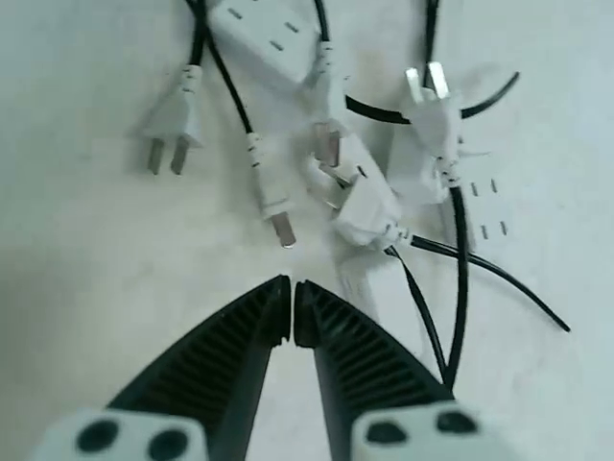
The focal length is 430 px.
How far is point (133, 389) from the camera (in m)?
0.084
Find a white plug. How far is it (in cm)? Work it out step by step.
Location: (176, 120)
Opposite edges: (149, 120), (200, 119)
Span in pixels = √((200 − 149)² + (120 − 119)²) = 51 px
Physical span ≈ 2.1 cm
Depth = focal length × physical span ÷ span in pixels = 430 × 2.1 ÷ 51 = 17.7 cm
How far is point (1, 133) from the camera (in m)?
0.172
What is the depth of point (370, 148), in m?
0.219
